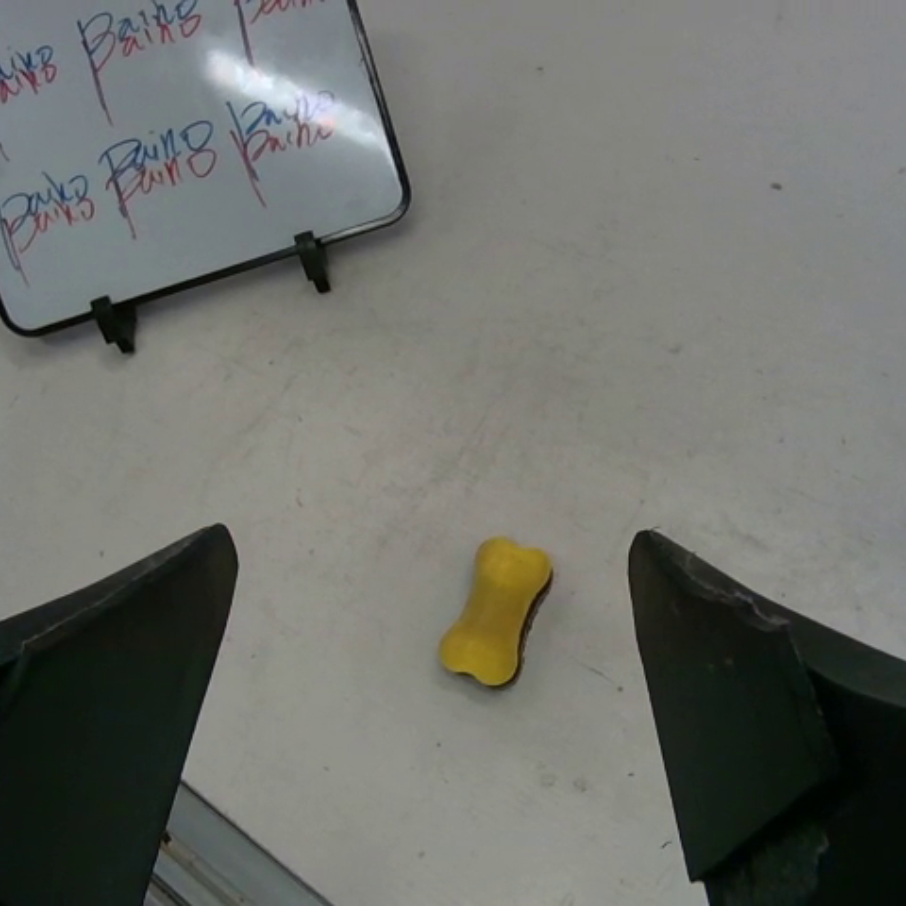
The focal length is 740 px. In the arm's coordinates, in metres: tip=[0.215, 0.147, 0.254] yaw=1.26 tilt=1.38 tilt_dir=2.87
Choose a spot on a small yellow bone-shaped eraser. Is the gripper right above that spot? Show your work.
Small yellow bone-shaped eraser: at (512, 576)
Spot straight below the gripper: (551, 726)
Gap right in the picture ≈ -0.014 m
Gap up in the picture ≈ 0.070 m
Picture right, in the arm's axes = (cos(yaw), sin(yaw)) = (cos(1.26), sin(1.26)) = (0.306, 0.952)
Picture up, in the arm's axes = (-sin(yaw), cos(yaw)) = (-0.952, 0.306)
Move = gap right × picture right + gap up × picture up = -0.014 × (0.306, 0.952) + 0.070 × (-0.952, 0.306) = (-0.071, 0.008) m
Goal = tip + move = (0.215, 0.147) + (-0.071, 0.008) = (0.144, 0.155) m
Distance to move = √((-0.071)² + 0.008²) = 0.071 m
Lined up (within 0.02 m)? 0.071 ≥ 0.02, so no
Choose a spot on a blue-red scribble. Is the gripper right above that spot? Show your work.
Blue-red scribble: at (144, 165)
Spot straight below the gripper: (551, 726)
Gap right in the picture ≈ -0.242 m
Gap up in the picture ≈ 0.348 m
Picture right, in the arm's axes = (cos(yaw), sin(yaw)) = (cos(1.26), sin(1.26)) = (0.306, 0.952)
Picture up, in the arm's axes = (-sin(yaw), cos(yaw)) = (-0.952, 0.306)
Move = gap right × picture right + gap up × picture up = -0.242 × (0.306, 0.952) + 0.348 × (-0.952, 0.306) = (-0.405, -0.124) m
Goal = tip + move = (0.215, 0.147) + (-0.405, -0.124) = (-0.190, 0.023) m
Distance to move = √((-0.405)² + (-0.124)²) = 0.424 m
Lined up (within 0.02 m)? 0.424 ≥ 0.02, so no
